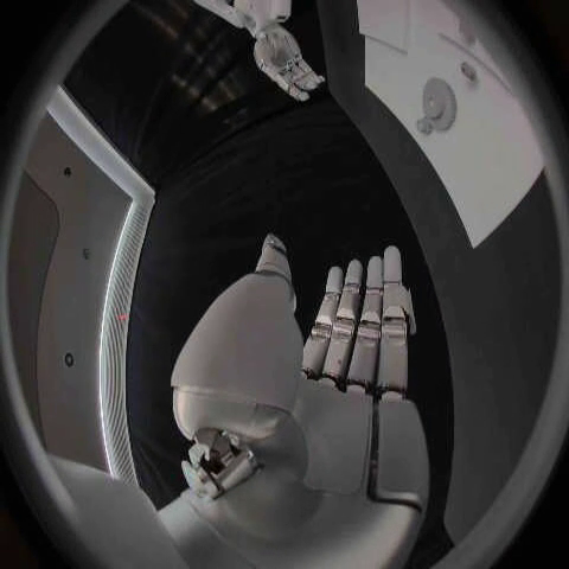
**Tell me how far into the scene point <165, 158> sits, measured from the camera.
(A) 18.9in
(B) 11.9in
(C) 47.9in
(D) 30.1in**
(C)

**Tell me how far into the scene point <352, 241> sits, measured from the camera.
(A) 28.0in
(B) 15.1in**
(A)

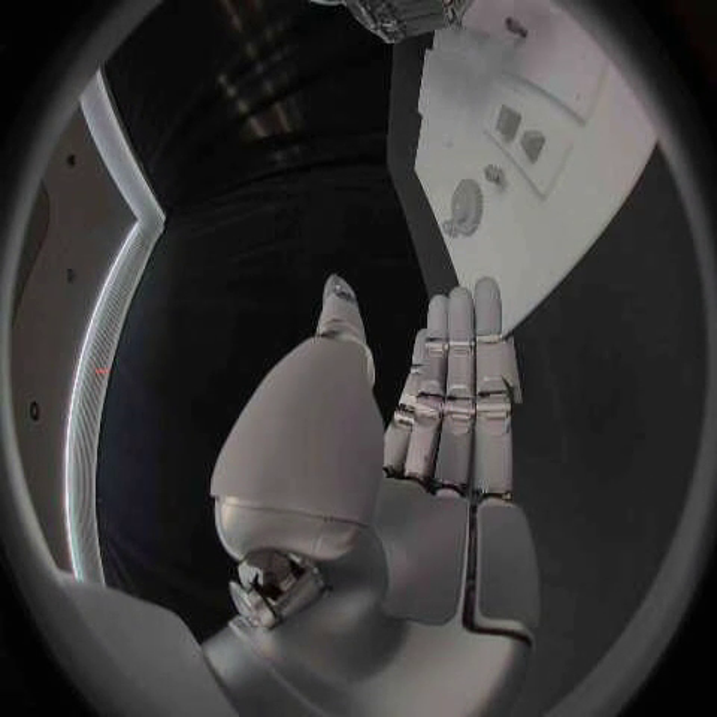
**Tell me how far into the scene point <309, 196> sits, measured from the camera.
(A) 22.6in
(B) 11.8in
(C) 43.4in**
(C)

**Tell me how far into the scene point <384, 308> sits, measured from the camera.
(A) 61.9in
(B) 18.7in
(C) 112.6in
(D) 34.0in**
(D)

